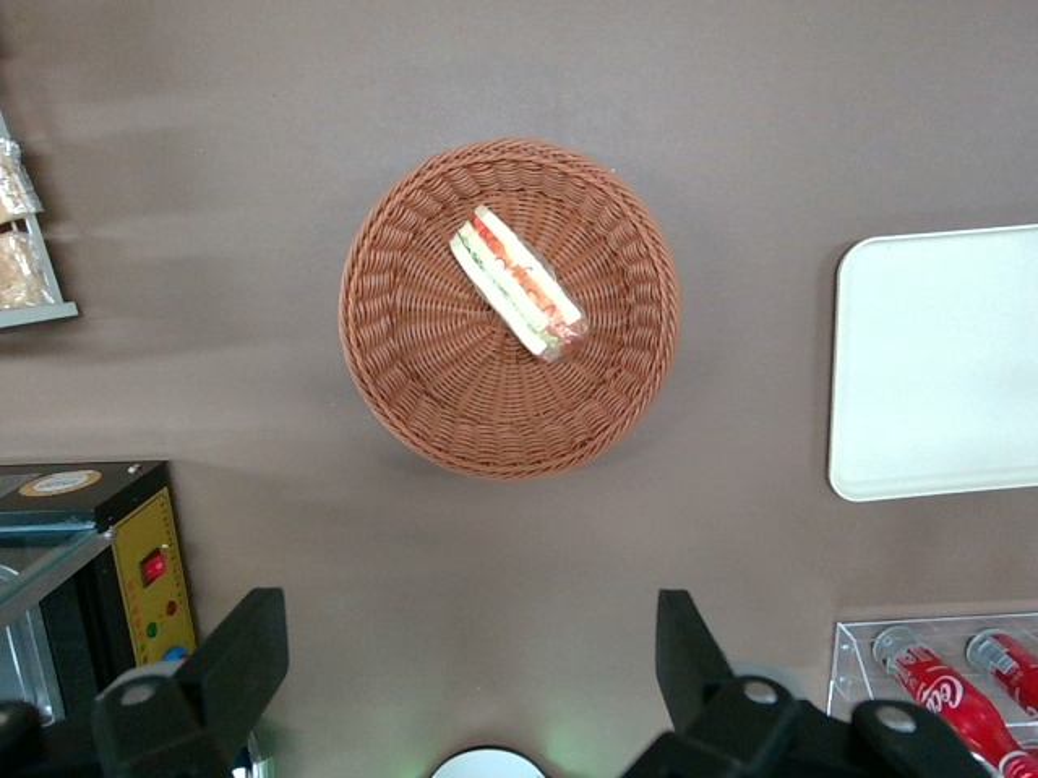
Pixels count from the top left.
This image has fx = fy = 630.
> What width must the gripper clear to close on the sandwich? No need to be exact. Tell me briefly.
About 0.05m across.
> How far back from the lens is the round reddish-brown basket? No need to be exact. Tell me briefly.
I'd estimate 0.59m.
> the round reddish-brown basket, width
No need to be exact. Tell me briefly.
That'd be about 0.29m.
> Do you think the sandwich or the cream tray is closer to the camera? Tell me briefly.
The sandwich.
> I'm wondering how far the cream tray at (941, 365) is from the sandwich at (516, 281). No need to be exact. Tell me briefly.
Approximately 0.44m.
